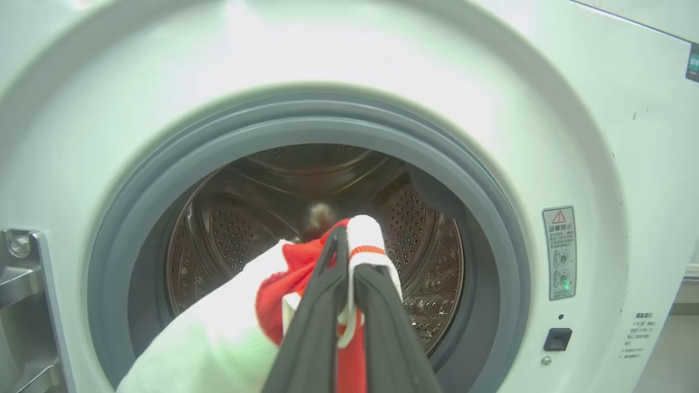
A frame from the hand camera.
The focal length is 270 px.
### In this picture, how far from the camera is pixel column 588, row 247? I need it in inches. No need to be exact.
7 inches or so.

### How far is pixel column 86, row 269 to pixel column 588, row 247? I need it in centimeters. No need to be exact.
Around 31 centimeters, point to point.

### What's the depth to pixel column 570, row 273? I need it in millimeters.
170 millimeters.

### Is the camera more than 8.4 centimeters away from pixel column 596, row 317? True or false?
True

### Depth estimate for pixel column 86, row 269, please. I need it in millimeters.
It's roughly 150 millimeters from the lens.

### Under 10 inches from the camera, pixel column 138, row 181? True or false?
True

